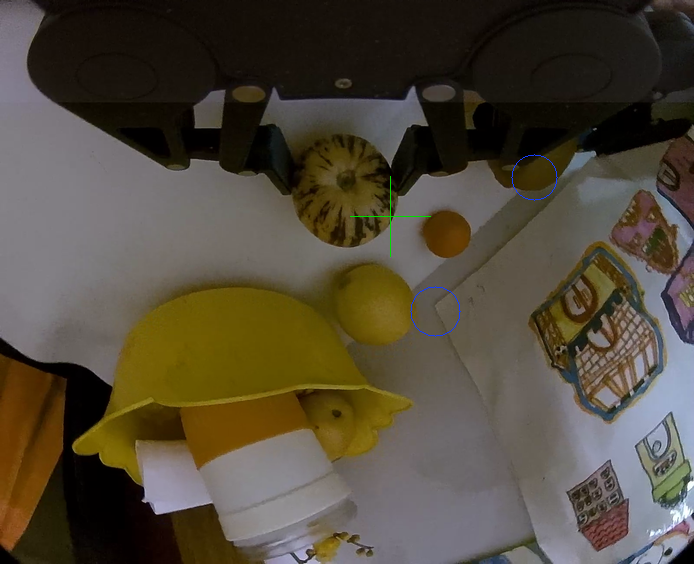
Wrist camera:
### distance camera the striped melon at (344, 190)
120 mm

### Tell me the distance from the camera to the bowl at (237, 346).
144 mm

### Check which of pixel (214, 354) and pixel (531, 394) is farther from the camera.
pixel (531, 394)

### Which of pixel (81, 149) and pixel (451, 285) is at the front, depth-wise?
pixel (81, 149)

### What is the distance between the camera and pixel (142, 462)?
153 mm

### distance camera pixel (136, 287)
185 mm

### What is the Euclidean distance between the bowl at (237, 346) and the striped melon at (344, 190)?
87 mm

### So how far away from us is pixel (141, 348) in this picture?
151 mm

